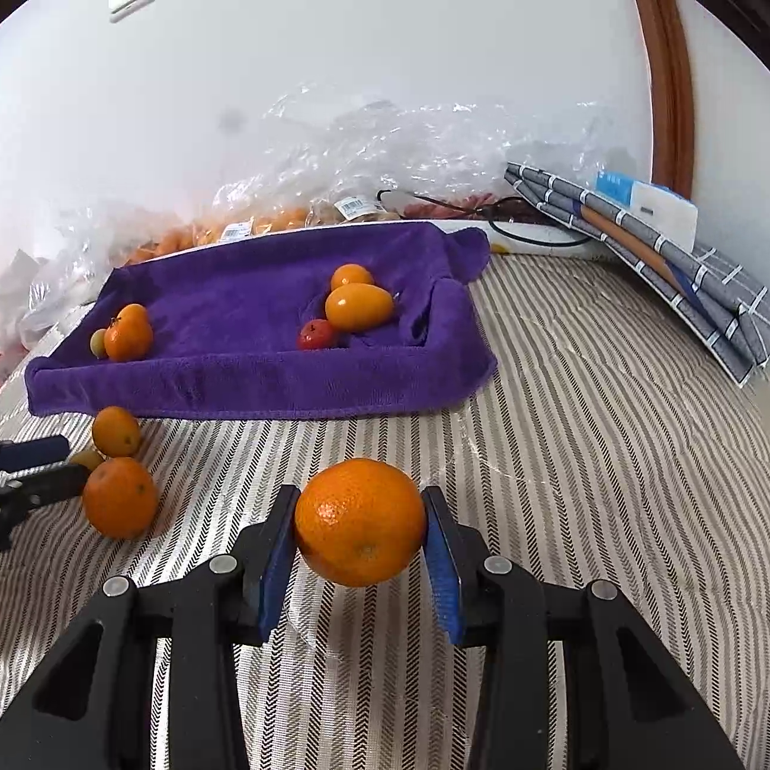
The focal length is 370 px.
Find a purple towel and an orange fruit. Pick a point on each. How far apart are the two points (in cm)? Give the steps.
Purple towel: pixel (229, 308), depth ~ 29.4 cm
Orange fruit: pixel (361, 512), depth ~ 9.6 cm
Difference in the image plane ~ 15.8 cm
Depth difference = 29.4 - 9.6 = 19.8 cm
Total distance = sqrt(difference in the image plane**2 + depth difference**2) = sqrt(15.8**2 + 19.8**2) = 25.3 cm
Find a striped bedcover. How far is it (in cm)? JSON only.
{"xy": [608, 453], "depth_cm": 14.8}
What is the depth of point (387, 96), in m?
0.359
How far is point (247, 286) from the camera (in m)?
0.320
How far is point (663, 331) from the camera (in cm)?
21.1
